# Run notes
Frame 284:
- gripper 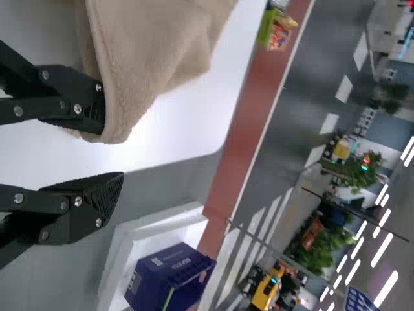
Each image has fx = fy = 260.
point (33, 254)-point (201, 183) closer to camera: point (33, 254)
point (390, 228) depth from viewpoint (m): 7.86
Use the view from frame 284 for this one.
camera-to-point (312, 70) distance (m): 3.69
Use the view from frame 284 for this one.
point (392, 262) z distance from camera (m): 5.94
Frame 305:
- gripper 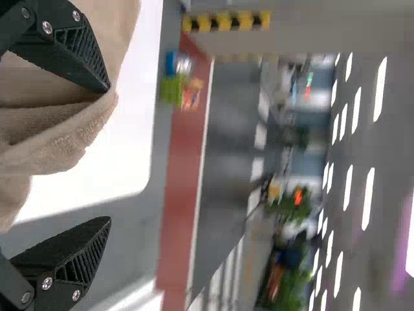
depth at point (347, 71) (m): 10.06
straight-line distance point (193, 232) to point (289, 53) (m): 2.31
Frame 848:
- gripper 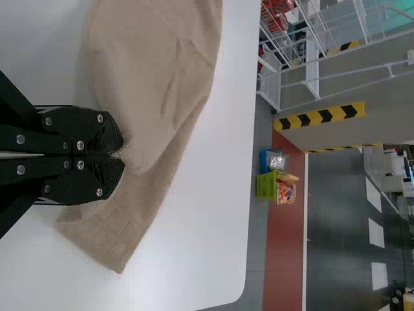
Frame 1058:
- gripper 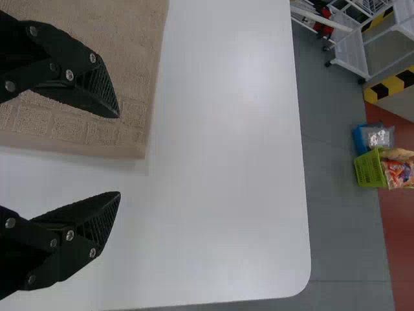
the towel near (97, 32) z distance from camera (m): 0.28
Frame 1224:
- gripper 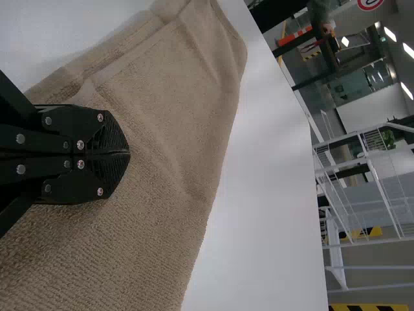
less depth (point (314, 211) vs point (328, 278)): point (314, 211)
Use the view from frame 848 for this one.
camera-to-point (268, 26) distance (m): 1.77
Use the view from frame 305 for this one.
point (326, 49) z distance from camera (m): 2.46
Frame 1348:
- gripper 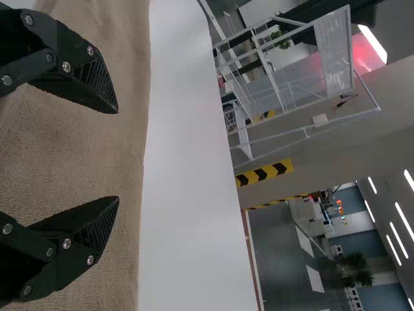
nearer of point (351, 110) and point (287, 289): point (351, 110)
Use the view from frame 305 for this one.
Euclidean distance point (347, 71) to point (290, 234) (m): 7.11
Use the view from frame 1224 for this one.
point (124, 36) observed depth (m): 0.25
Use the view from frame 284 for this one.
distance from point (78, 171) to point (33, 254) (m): 1.18
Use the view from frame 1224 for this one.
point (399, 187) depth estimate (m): 2.24
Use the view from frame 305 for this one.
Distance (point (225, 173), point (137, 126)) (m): 3.75
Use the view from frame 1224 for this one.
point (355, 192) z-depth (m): 2.43
